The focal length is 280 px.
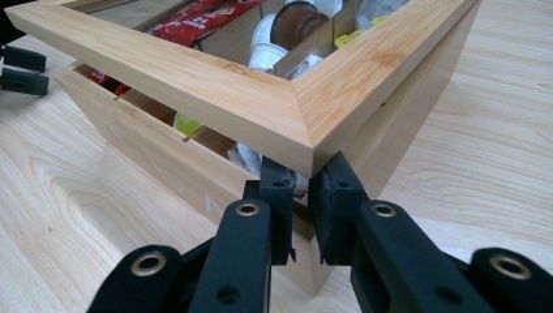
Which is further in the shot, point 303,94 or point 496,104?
point 496,104

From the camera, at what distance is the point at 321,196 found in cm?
8.0

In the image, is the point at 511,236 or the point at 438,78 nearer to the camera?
the point at 511,236

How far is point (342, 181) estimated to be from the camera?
7.4 cm

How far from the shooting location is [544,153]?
0.640 ft

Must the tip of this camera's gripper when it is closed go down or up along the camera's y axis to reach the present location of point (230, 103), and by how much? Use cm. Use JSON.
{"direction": "up", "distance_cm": 2.2}

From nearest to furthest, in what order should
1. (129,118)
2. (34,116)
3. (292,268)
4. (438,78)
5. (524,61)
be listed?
(292,268) → (129,118) → (438,78) → (524,61) → (34,116)

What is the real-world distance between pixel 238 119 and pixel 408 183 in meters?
0.155

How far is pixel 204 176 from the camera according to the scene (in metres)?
0.131

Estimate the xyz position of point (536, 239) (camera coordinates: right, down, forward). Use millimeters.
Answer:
(148, 47, 160)

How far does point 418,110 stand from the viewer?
0.597 feet

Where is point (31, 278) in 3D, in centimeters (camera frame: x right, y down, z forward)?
(-16.1, 8.1, 18.6)

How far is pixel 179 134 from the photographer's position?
14.4 cm

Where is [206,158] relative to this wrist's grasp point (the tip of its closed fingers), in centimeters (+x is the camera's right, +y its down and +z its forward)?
(-4.1, -0.6, 1.9)

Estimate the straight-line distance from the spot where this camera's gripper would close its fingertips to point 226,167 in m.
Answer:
0.029

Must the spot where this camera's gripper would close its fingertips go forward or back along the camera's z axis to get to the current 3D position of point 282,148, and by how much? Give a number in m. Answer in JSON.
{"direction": "back", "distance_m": 0.035}

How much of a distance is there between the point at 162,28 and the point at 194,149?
13.9 centimetres

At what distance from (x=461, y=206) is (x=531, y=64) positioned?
7.14 inches

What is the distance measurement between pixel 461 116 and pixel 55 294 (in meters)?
0.315

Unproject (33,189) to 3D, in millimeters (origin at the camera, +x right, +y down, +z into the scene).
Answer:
(-206, 28, 239)

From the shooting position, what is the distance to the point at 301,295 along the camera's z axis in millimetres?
157

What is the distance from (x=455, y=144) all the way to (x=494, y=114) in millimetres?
49

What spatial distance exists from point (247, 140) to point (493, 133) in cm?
21.4

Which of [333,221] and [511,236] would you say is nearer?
[333,221]

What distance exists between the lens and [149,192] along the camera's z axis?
0.719 ft

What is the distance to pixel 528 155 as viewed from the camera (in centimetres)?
19.5

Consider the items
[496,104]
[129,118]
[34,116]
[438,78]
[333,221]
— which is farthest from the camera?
[34,116]
